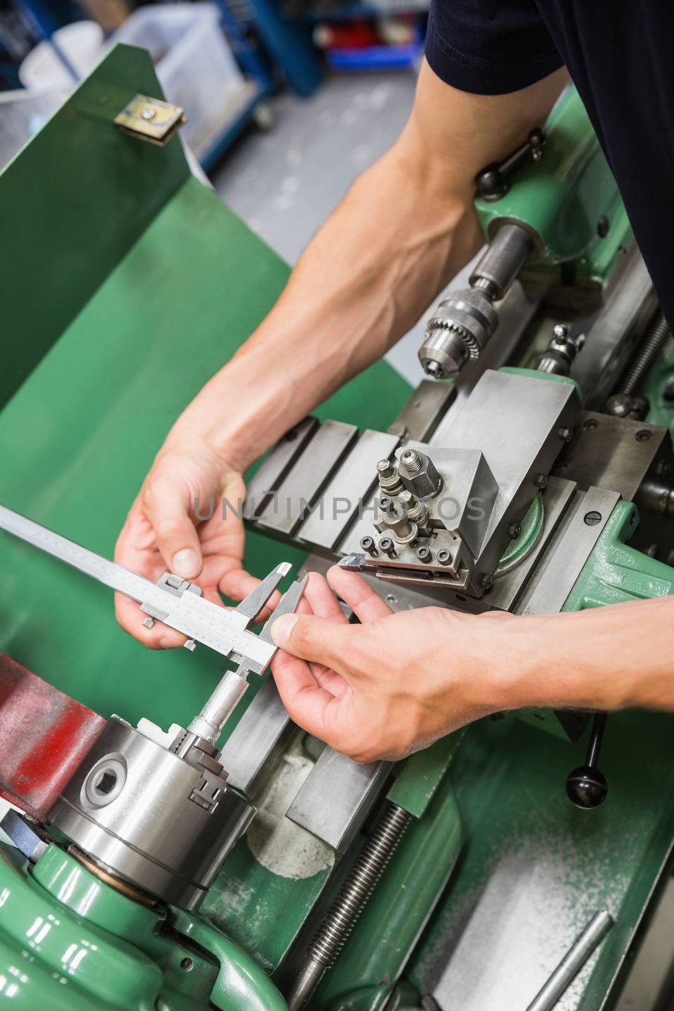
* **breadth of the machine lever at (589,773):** 2.7 centimeters.
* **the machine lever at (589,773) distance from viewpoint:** 110.6 centimeters.
